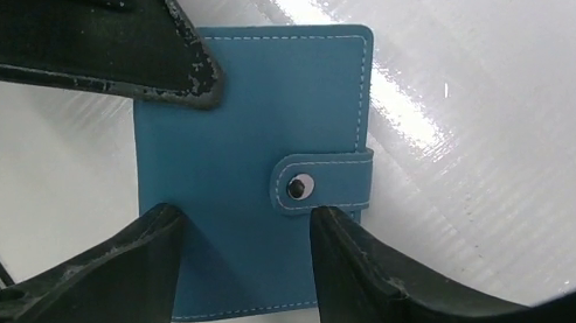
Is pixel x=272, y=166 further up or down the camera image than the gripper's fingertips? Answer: up
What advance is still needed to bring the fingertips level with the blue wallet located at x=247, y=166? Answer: 0.012 m
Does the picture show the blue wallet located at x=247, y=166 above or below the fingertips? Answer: above
